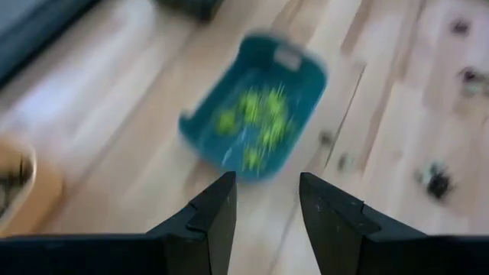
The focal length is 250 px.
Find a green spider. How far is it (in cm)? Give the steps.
Pixel: (254, 155)
Edges: (252, 170), (254, 148)
Apparent size = √((254 − 252)² + (170 − 148)²) = 22 px
True size ≈ 2.4 cm
Distance = focal length × true size / apparent size = 250 × 2.4 / 22 = 27.3 cm
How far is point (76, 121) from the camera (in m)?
0.271
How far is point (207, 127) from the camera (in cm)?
27.8
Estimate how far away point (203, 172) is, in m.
0.268
